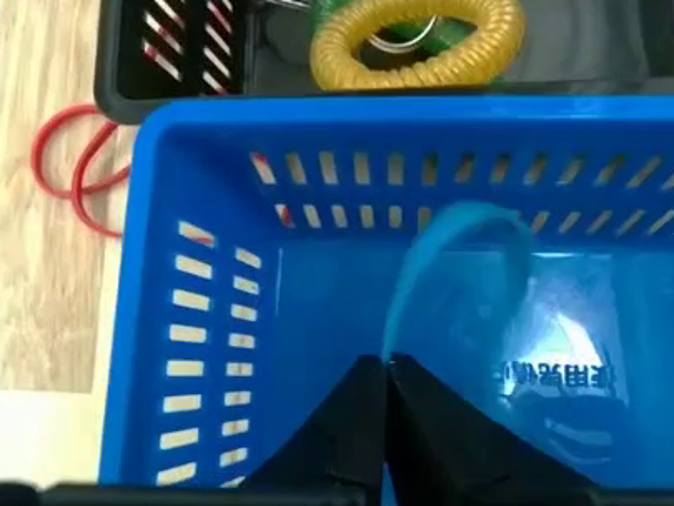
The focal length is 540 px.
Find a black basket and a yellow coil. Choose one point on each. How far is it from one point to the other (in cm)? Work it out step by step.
Black basket: at (624, 37), depth ≈ 14.9 cm
Yellow coil: at (470, 65), depth ≈ 11.5 cm
Offset in the image plane ≈ 5.7 cm
Depth offset = 14.9 - 11.5 = 3.4 cm
Total distance = √(offset in the image plane² + depth offset²) = √(5.7² + 3.4²) = 6.6 cm
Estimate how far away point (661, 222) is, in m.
0.13
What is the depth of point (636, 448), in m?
0.13
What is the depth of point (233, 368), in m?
0.13
